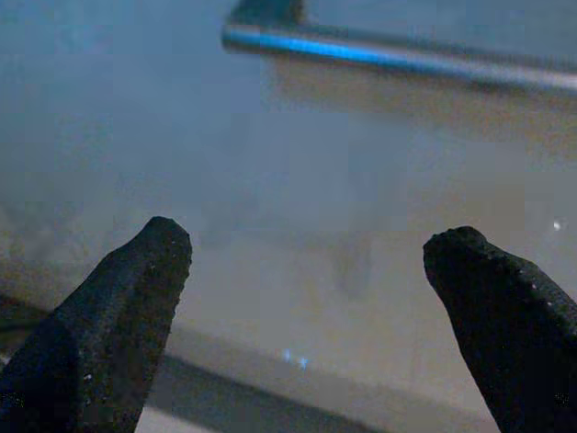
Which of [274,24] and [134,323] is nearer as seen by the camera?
[134,323]

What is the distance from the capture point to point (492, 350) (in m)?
0.08

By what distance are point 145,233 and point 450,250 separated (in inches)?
2.97

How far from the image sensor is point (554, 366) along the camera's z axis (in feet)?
0.20

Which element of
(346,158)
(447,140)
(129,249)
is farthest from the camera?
(346,158)

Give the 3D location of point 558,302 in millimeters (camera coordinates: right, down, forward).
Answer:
(48, 15, 64)

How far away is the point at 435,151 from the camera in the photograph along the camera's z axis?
0.473ft

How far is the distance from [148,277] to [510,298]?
0.236ft

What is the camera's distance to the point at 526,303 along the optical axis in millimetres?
68

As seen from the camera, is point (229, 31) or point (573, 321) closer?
point (573, 321)

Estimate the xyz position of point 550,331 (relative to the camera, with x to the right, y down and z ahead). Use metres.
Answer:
(0.045, 0.020, 0.062)

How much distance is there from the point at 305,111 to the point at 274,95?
14 millimetres

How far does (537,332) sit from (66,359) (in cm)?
7.8

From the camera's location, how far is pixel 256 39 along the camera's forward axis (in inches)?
4.38

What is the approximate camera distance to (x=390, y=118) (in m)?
0.14

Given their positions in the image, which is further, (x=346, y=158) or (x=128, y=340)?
(x=346, y=158)

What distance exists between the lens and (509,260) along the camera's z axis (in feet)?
0.25

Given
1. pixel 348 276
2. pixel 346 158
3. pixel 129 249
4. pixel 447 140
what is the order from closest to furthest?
pixel 129 249 → pixel 447 140 → pixel 346 158 → pixel 348 276

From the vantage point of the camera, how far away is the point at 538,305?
6.5 cm

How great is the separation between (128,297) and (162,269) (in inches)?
0.62

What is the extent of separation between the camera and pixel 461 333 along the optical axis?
8.8 cm

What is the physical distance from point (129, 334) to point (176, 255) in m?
0.03

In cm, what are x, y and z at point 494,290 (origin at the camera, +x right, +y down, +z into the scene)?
(4.3, 1.5, 7.6)
